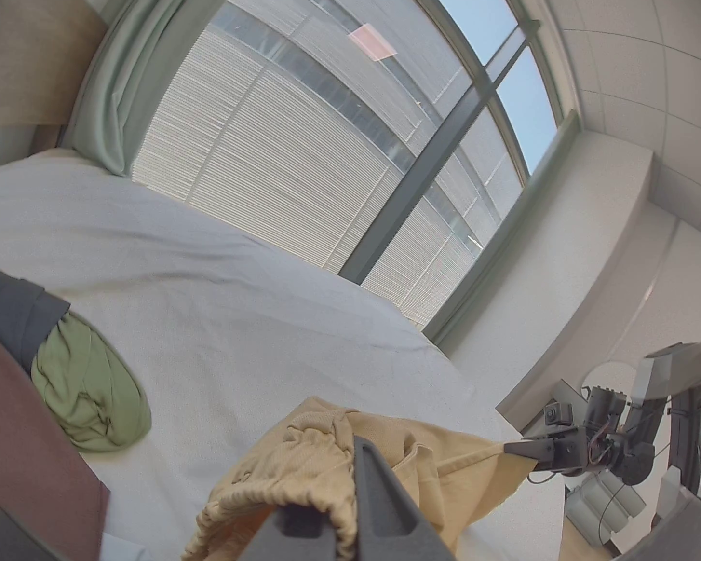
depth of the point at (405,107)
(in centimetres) 130.1 cm from the camera.
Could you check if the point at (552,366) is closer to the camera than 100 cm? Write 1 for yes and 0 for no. 0
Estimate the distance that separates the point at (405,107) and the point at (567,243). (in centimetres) Looks like 164.5 cm.
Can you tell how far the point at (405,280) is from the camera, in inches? The camera is 71.7 in from the point at (405,280).
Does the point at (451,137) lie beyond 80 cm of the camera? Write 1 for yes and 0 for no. 1
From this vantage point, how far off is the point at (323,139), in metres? The point at (323,139) sits about 1.178 m away.
